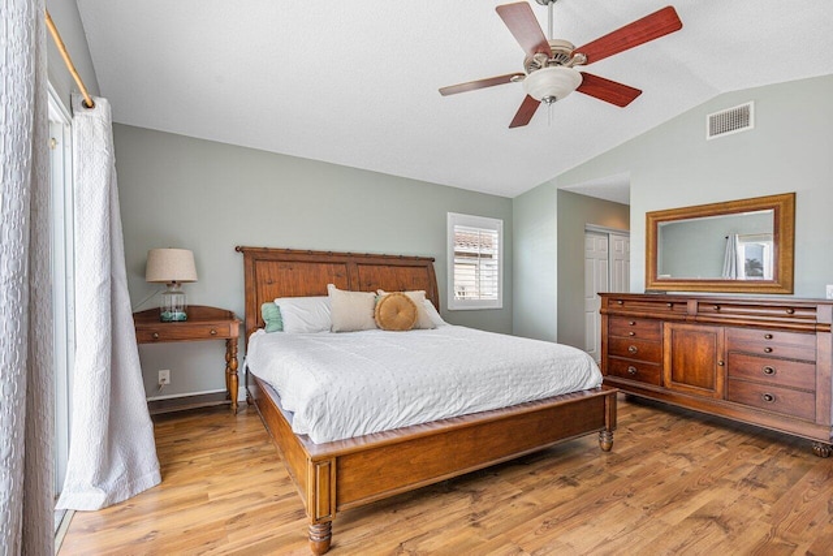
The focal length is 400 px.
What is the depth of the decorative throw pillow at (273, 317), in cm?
365.3
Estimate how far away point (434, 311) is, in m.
4.20
